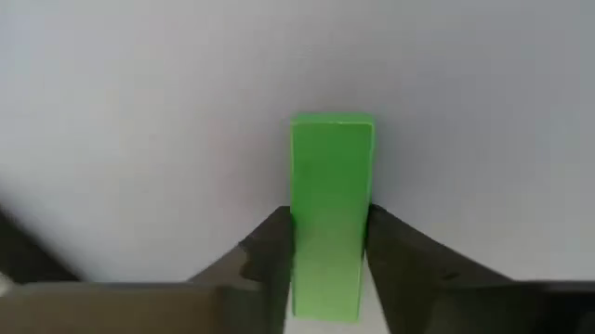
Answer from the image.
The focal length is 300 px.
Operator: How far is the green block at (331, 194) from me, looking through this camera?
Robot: 95 mm
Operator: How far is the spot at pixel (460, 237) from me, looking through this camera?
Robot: 103 mm
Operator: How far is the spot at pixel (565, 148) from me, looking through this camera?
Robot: 90 mm
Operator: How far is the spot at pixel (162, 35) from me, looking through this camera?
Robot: 89 mm
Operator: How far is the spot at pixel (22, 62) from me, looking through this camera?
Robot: 94 mm
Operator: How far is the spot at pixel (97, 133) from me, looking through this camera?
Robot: 101 mm
